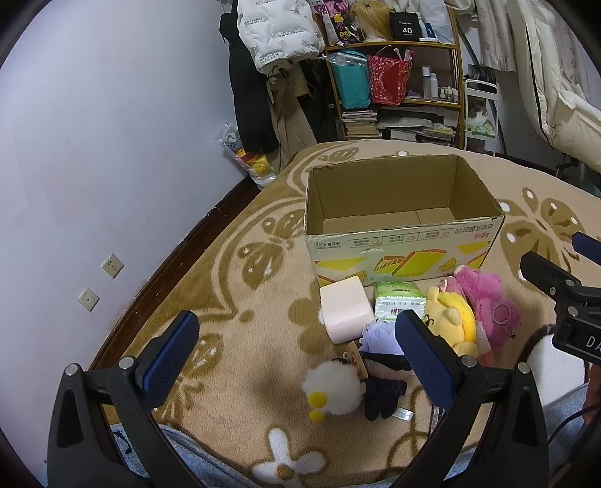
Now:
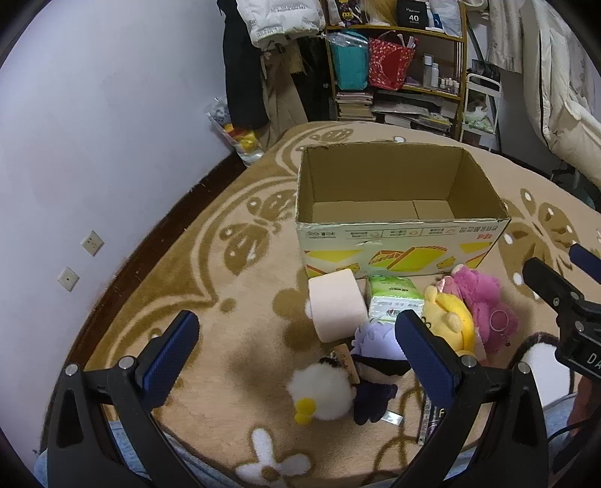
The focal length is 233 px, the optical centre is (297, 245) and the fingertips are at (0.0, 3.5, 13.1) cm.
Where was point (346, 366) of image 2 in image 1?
[356, 362]
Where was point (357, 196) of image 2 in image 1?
[364, 211]
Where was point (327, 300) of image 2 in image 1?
[337, 305]
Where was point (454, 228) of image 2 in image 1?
[449, 230]
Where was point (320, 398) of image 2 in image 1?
[331, 392]
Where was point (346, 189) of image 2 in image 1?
[353, 204]
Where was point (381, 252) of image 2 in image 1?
[384, 258]
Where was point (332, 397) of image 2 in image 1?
[342, 391]
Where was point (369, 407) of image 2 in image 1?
[379, 402]
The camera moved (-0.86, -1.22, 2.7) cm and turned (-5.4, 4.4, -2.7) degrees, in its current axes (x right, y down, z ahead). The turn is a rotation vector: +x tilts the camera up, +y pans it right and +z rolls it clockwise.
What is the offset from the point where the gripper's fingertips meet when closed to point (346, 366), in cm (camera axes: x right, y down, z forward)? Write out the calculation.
Match in image 1: (356, 362)
Lens distortion: large, but it has little effect on this depth
Corrected for the turn = (356, 362) rotated by (5.4, -4.4, 2.7) degrees = (331, 336)
Shift in y = 336 - 366 = -30 px
Pixels from centre = 336 - 245 = 91 px
Depth = (focal length · move down - pixels from centre · move ahead) / shift = (233 · (-1.22) - 91 · 2.7) / (-30) = (-284.26 - 245.7) / (-30) = -529.96 / (-30) = 17.7 cm
Right of the camera ≈ 4.2 cm
Down from the camera ≈ 10.4 cm
Offset = (right, down, depth) - fingertips = (4.2, 10.4, 17.7) - (0.0, 3.5, 13.1) = (4.2, 6.9, 4.6) cm
Between the fingers? no
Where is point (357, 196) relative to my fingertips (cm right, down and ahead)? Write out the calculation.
Match in image 1: (364, 211)
Lens distortion: small
Corrected for the turn = (364, 211) rotated by (5.4, -4.4, 2.7) degrees = (348, 192)
Shift in x = 348 - 357 = -9 px, too small to triangulate
Depth by eye ≈ 35.3 cm
Right of the camera ≈ 9.5 cm
Down from the camera ≈ -7.7 cm
Offset = (right, down, depth) - fingertips = (9.5, -7.7, 35.3) - (0.0, 3.5, 13.1) = (9.5, -11.2, 22.2) cm
Between the fingers? no
